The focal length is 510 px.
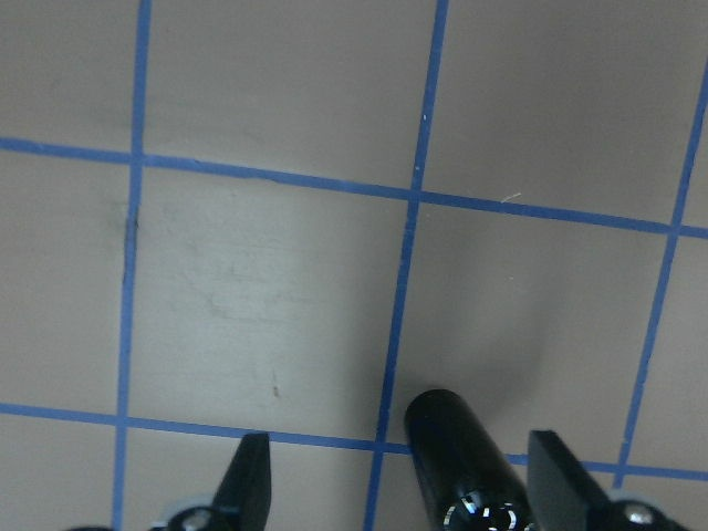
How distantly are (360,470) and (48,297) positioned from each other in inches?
12.84

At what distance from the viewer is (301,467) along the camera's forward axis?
488mm

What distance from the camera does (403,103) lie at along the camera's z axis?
17.26 inches

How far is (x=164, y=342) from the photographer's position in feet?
1.518

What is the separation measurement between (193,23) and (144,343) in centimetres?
27.9

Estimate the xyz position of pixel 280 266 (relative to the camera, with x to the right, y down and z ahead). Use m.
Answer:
(-0.070, 0.001, 0.456)

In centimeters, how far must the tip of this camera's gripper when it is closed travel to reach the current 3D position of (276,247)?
31.4

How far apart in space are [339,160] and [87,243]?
9.08 inches

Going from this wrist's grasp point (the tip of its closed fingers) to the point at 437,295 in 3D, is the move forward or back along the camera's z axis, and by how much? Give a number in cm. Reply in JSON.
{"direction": "forward", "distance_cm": 30.7}

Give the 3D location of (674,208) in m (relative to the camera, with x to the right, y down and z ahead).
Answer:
(0.286, -0.051, 0.464)

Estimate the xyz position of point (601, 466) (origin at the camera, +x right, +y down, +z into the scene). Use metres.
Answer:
(0.238, 0.198, 0.501)

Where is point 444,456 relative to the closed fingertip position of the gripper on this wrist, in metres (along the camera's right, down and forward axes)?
(0.051, 0.083, 0.217)

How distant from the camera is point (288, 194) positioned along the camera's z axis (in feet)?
1.465

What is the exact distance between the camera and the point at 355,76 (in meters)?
0.433

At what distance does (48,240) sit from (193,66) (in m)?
0.196

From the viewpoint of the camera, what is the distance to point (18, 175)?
43.4 cm

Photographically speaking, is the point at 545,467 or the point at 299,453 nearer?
the point at 545,467

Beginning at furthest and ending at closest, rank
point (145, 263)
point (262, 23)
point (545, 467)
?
point (145, 263) → point (262, 23) → point (545, 467)

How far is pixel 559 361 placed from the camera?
482 mm

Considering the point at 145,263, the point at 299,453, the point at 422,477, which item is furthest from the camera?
the point at 299,453

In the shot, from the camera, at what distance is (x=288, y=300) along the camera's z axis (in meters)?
0.462

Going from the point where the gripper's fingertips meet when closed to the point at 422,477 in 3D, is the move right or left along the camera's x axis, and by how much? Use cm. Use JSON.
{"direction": "right", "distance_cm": 3.7}

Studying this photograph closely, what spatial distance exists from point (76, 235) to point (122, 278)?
0.053 m

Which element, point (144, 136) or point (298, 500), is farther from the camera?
point (298, 500)

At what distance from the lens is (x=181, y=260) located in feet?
1.482

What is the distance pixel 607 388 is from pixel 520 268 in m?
0.149

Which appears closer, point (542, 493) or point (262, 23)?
point (542, 493)
